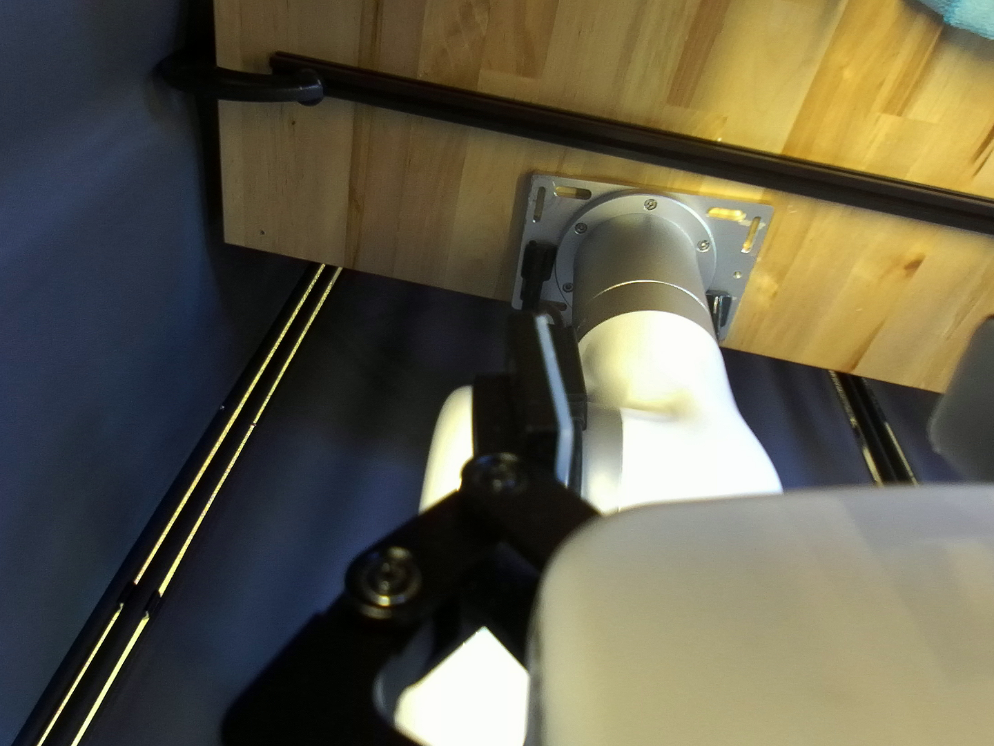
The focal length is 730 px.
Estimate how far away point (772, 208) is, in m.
0.55
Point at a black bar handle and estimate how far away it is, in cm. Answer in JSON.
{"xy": [192, 76], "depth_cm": 51.9}
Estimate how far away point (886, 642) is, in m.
0.06
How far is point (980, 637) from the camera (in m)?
0.06
